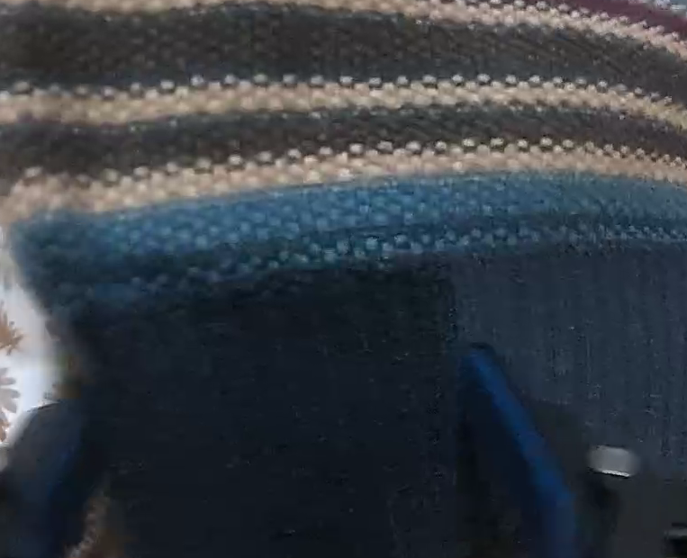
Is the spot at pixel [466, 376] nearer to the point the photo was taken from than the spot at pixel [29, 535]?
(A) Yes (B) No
B
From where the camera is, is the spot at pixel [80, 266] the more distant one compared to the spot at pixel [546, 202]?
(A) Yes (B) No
B
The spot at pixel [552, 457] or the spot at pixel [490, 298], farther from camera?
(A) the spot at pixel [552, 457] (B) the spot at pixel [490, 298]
B
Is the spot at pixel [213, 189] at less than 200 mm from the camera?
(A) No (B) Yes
B
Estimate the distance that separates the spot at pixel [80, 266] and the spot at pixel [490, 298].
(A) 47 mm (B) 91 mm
B
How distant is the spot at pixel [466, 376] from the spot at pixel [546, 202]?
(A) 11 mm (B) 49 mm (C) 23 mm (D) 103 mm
B
